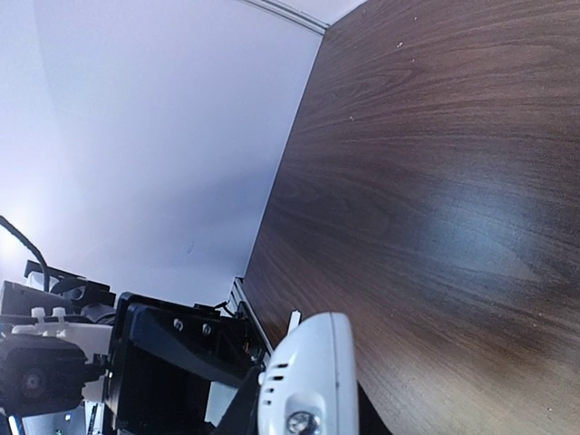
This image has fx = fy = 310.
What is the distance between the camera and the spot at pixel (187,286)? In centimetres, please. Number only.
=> 76.5
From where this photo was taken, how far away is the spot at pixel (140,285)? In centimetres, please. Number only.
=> 71.8
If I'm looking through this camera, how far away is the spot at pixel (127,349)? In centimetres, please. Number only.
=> 13.8
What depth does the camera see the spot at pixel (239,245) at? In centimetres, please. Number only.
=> 79.1
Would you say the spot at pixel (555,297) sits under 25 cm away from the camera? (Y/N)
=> Y.
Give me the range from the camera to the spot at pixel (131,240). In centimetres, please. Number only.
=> 69.1
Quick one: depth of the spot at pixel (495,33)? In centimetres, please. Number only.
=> 22.9
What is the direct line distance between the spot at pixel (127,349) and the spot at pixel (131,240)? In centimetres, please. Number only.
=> 63.6
